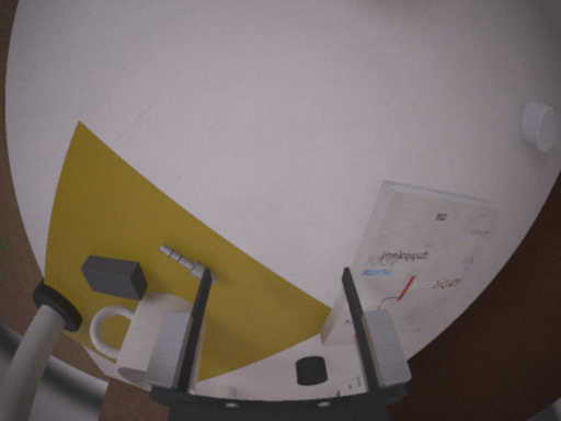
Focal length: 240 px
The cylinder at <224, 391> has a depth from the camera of thirty-three centimetres.
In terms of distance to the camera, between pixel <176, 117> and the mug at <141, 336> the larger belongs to the mug at <141, 336>.
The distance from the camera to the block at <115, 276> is sixteen centimetres.
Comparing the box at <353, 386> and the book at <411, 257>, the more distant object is the box.
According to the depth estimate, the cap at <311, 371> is twenty-six centimetres from the camera.
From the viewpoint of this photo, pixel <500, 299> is twenty-seven centimetres away.
